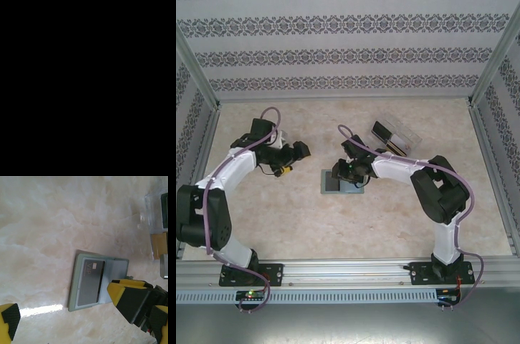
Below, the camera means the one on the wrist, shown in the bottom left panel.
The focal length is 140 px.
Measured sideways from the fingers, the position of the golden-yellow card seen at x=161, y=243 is 0.206 meters right.
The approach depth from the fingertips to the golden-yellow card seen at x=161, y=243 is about 0.284 meters.
